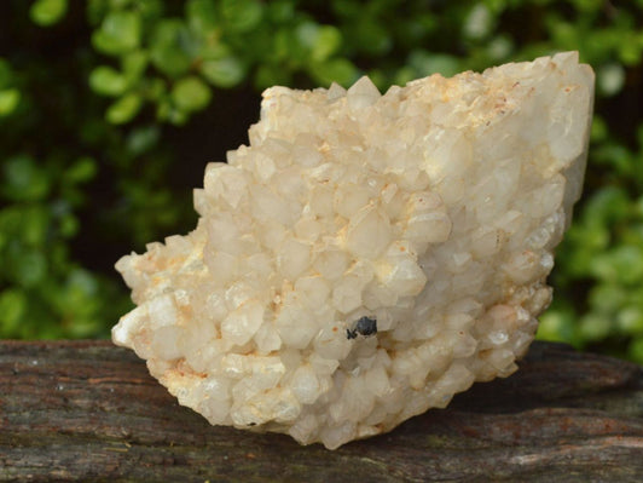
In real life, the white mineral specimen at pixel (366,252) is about 0.15 m long.
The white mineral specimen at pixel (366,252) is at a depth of 0.38 m.
